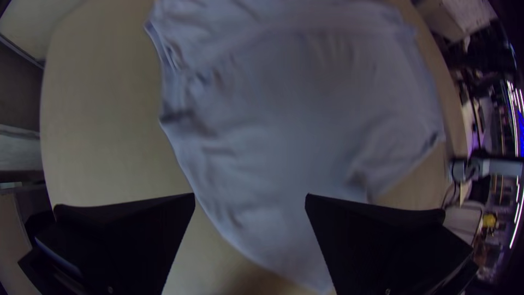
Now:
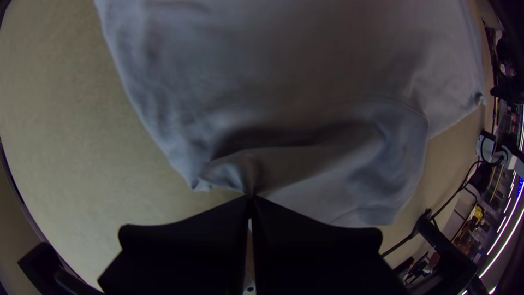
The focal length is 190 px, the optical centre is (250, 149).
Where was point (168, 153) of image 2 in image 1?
[219, 226]
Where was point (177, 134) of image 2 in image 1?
[225, 216]
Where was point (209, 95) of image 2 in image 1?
[241, 197]
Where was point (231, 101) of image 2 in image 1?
[251, 199]
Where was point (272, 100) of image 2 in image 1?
[270, 197]
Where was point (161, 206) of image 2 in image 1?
[211, 256]
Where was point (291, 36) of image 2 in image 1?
[277, 164]
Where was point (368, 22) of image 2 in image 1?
[320, 141]
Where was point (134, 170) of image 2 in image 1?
[196, 236]
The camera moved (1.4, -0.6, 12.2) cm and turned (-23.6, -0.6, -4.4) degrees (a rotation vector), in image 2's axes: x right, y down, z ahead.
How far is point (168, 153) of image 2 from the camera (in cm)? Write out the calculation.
In image 1: (219, 226)
Lens distortion: too large to triangulate
Depth by eye: about 11.3 cm
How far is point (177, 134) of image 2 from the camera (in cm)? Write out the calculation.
In image 1: (225, 216)
Lens distortion: small
With the camera's turn undone = (225, 216) rotated by (23.6, 0.6, 4.4) degrees = (226, 133)
Disparity in x = 226 - 177 = 49 px
Pixels from centre = 226 - 250 = -24 px
Depth = (focal length * move right - pixels from centre * move ahead) / disparity = (190 * 1.4 - (-24) * 12.2) / 49 = (266 - (-292.8)) / 49 = 558.8 / 49 = 11.4 cm
